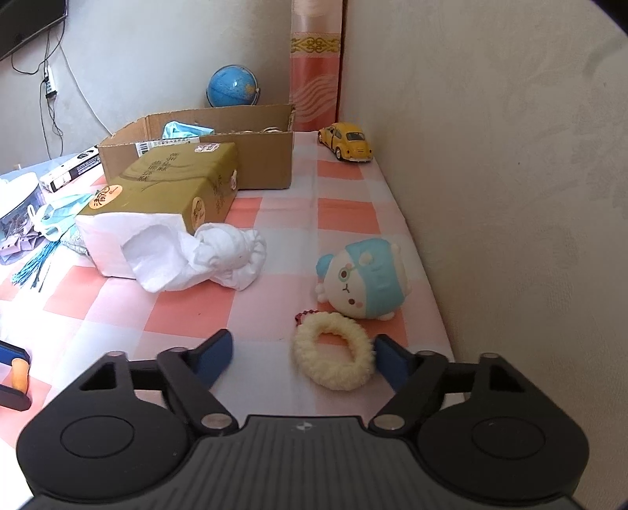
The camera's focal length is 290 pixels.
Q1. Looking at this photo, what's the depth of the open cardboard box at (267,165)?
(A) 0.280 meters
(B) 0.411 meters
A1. A

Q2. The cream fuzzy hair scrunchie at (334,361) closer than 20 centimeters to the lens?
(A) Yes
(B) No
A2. A

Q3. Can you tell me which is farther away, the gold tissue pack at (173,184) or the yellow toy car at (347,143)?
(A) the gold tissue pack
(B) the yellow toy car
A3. B

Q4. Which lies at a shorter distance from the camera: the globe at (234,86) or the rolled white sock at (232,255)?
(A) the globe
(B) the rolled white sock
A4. B

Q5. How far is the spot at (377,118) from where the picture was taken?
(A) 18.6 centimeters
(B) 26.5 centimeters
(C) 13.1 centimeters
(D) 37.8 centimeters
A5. D

